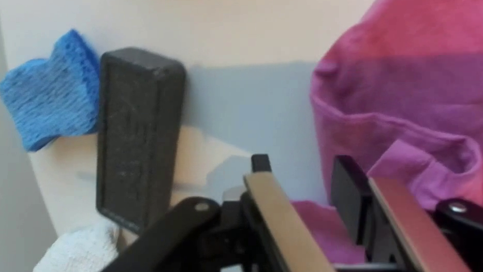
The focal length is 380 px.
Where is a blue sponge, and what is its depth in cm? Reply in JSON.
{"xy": [53, 95], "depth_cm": 29.3}
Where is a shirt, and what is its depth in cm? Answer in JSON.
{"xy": [464, 43], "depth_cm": 16.4}
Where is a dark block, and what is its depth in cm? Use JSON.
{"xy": [135, 141], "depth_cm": 25.1}
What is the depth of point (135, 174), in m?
0.260
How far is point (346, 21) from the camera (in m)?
0.192
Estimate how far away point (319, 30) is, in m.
0.200
